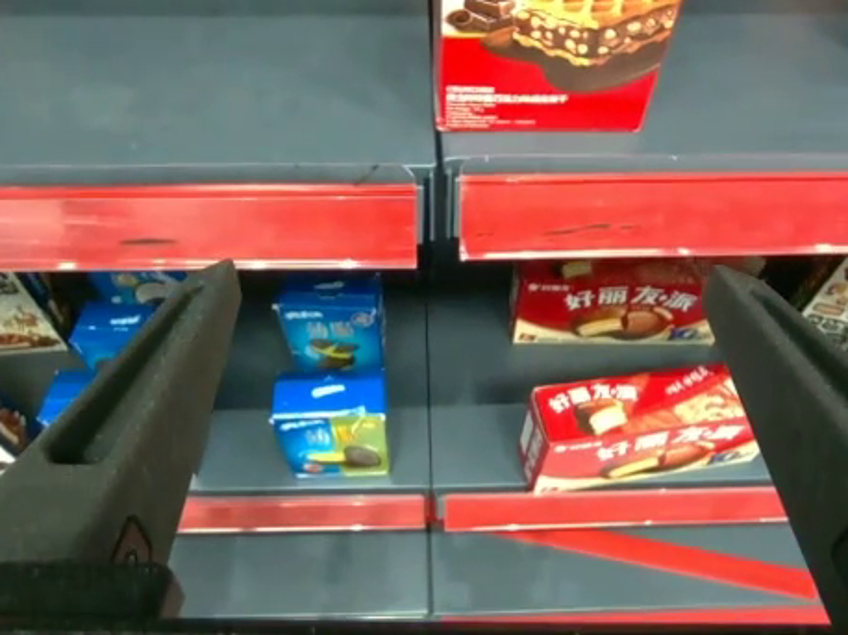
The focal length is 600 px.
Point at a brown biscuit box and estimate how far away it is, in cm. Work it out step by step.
Pixel: (552, 43)
Opposite edges: (437, 49), (665, 49)
Apparent size = 665 − 437 = 228 px
Physical size ≈ 10.0 cm
Distance from the camera = focal length × physical size ÷ apparent size = 600 × 10.0 ÷ 228 = 26.3 cm
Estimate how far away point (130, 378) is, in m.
0.088
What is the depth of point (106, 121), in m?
0.309
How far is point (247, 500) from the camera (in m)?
0.559
